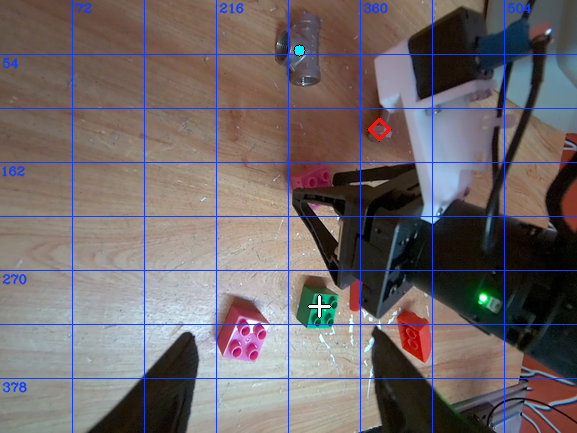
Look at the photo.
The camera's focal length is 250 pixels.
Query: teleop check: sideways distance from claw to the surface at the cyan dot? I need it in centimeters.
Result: right: 1.6
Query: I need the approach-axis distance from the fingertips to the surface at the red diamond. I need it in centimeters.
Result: 20.5
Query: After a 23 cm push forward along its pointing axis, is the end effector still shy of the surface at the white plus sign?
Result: No
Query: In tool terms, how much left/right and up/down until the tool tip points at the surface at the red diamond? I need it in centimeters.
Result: right: 10.4, up: 3.2
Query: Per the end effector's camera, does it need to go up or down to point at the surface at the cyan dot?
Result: up
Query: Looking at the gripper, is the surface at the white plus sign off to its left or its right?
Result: right
